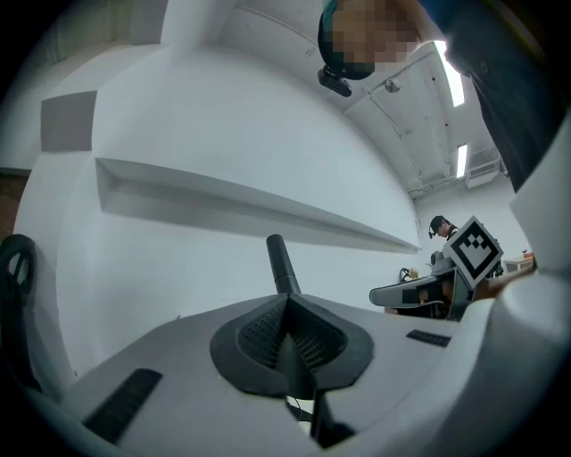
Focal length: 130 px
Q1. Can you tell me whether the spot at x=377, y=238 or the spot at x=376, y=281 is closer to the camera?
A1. The spot at x=376, y=281

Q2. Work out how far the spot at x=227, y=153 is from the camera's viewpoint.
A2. 46.1 centimetres

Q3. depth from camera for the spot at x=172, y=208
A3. 45.1 centimetres

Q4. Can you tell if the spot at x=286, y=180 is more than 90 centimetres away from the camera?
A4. No

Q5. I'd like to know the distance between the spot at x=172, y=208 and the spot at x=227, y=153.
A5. 31.8 centimetres

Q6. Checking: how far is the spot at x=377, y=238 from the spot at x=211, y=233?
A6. 163.4 centimetres

